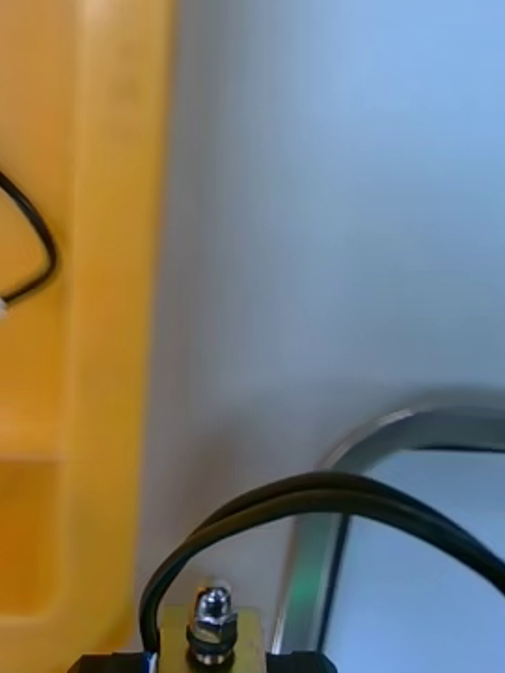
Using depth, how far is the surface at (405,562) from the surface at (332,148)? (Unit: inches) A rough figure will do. 5 inches
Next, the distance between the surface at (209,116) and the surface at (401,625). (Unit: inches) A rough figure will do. 7 inches
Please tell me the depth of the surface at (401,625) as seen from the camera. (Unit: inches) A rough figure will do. 10 inches
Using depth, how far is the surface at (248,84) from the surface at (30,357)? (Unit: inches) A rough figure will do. 4 inches
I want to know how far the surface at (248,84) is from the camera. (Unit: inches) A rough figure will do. 8 inches
